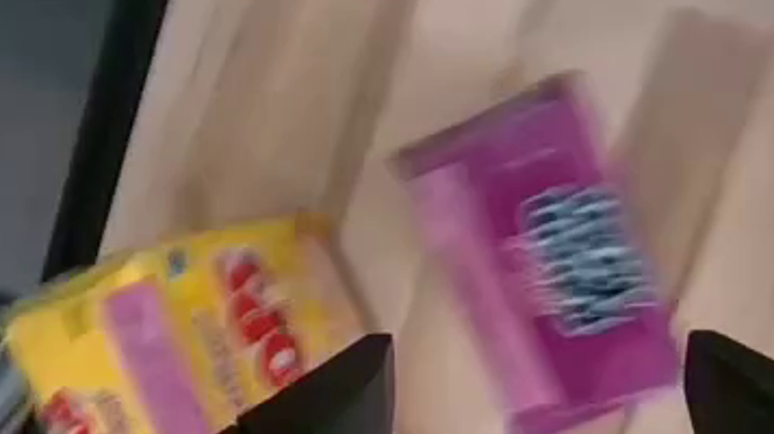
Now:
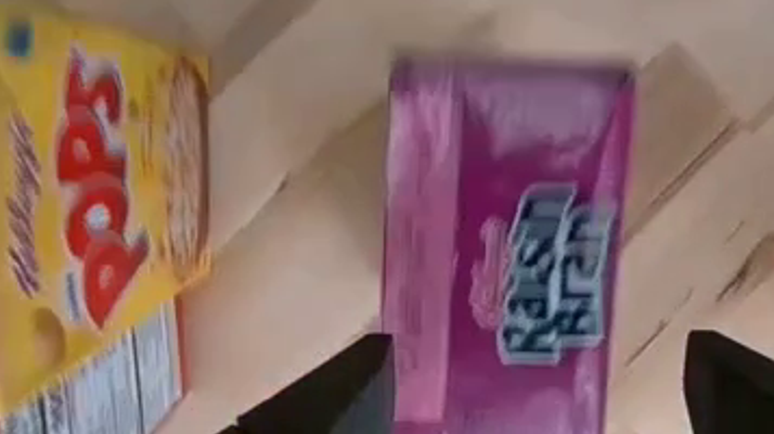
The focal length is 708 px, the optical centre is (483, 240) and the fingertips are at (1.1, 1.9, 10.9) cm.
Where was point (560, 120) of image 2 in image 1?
[527, 142]
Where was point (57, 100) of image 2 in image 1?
[217, 292]
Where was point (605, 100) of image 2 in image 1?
[554, 112]
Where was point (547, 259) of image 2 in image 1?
[568, 246]
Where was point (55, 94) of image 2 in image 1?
[214, 288]
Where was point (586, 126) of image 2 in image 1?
[549, 137]
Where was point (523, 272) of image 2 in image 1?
[559, 263]
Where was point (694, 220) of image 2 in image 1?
out of view
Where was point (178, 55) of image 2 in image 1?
[294, 221]
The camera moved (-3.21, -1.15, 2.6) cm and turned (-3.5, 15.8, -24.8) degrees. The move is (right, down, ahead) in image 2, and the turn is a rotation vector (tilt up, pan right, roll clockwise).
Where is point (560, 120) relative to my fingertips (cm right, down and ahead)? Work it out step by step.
In image 1: (527, 142)
Lens distortion: small
Without the rotation = (527, 142) rotated by (3.5, -15.8, 24.8) degrees = (383, 83)
Disparity in x = 383 − 560 = -177 px
Pixels from centre = 383 − 483 = -100 px
Depth = (focal length × move right − pixels from centre × move ahead) / disparity = (708 × (-3.21) − (-100) × 2.6) / (-177) = (-2272.68 − (-260)) / (-177) = -2012.68 / (-177) = 11.4 cm
Right of the camera = (x − centre x) × depth / focal length = (560 − 483) × 11.4 / 708 = 1.2 cm
Down from the camera = (y − centre y) × depth / focal length = (120 − 240) × 11.4 / 708 = -1.9 cm
Offset = (right, down, depth) − fingertips = (1.2, -1.9, 11.4) − (1.1, 1.9, 10.9) = (0.1, -3.8, 0.5) cm
Between the fingers? no
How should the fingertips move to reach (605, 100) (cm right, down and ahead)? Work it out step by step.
In image 1: (554, 112)
Lens distortion: small
Without the rotation = (554, 112) rotated by (3.5, -15.8, 24.8) degrees = (421, 68)
Disparity in x = 421 − 605 = -184 px
Pixels from centre = 421 − 483 = -62 px
Depth = (focal length × move right − pixels from centre × move ahead) / disparity = (708 × (-3.21) − (-62) × 2.6) / (-184) = (-2272.68 − (-161.2)) / (-184) = -2111.48 / (-184) = 11.5 cm
Right of the camera = (x − centre x) × depth / focal length = (605 − 483) × 11.5 / 708 = 2.0 cm
Down from the camera = (y − centre y) × depth / focal length = (100 − 240) × 11.5 / 708 = -2.3 cm
Offset = (right, down, depth) − fingertips = (2.0, -2.3, 11.5) − (1.1, 1.9, 10.9) = (0.9, -4.2, 0.6) cm
Between the fingers? no
